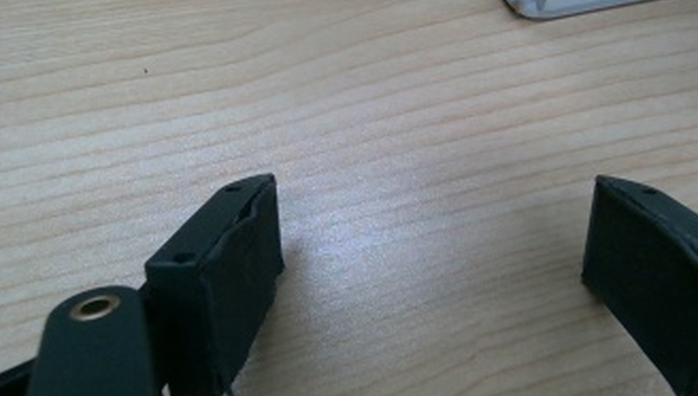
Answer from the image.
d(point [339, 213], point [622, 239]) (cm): 6.2
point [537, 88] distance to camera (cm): 12.6
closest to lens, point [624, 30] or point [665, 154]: point [665, 154]
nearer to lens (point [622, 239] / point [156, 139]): point [622, 239]
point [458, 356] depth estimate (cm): 9.6
